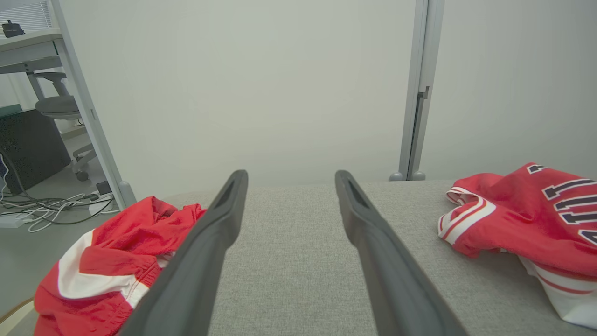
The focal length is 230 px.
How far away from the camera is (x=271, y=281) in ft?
0.823

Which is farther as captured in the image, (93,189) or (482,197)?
(93,189)

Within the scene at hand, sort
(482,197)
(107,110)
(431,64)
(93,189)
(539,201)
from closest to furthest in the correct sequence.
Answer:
(539,201), (482,197), (431,64), (107,110), (93,189)

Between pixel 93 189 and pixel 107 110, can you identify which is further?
pixel 93 189

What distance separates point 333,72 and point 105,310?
24.98 inches

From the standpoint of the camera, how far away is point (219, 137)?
0.727 metres

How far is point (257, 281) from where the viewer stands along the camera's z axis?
25.3 cm

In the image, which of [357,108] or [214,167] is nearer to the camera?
[357,108]

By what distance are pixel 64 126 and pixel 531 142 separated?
3.232 m

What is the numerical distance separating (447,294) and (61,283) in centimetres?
39.3

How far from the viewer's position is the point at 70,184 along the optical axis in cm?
139.9

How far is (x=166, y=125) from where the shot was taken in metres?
0.726

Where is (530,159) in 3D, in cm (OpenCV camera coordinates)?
(71.6, -0.8, 66.9)

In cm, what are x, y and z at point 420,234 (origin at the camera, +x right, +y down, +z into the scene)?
(16.0, 9.4, 29.2)

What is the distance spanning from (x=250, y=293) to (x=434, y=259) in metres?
0.207

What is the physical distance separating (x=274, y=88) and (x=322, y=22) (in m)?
0.209

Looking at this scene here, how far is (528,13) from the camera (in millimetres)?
526

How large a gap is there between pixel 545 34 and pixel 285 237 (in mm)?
813

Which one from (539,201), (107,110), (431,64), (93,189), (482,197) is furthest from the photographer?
(93,189)

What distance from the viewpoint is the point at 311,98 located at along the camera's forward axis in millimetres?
657

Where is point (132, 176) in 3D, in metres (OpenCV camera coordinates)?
(-0.599, 0.054, 0.820)

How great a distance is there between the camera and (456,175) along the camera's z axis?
0.711m

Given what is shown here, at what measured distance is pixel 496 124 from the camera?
64.3 cm
